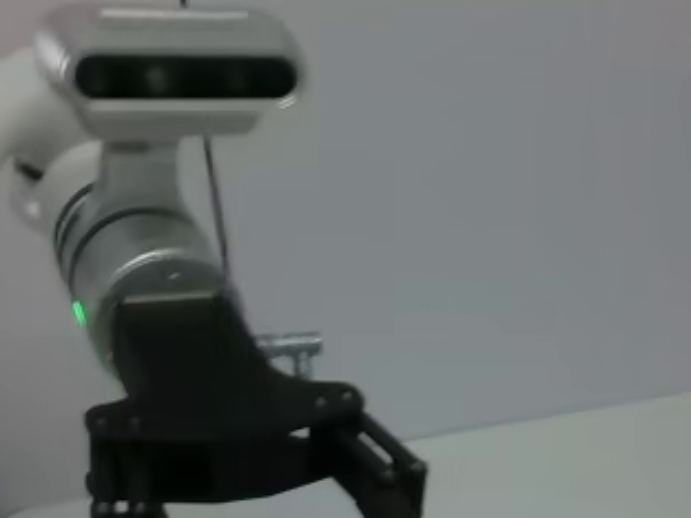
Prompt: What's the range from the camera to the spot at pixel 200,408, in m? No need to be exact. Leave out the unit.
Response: 0.46

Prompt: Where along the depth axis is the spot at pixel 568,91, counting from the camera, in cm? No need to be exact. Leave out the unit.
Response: 91

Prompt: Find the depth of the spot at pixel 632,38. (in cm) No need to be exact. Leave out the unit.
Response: 91

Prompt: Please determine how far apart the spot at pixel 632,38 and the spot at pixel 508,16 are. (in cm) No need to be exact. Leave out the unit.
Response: 9

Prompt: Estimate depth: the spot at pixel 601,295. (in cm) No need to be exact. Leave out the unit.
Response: 95

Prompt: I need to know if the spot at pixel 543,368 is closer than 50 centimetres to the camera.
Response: No.

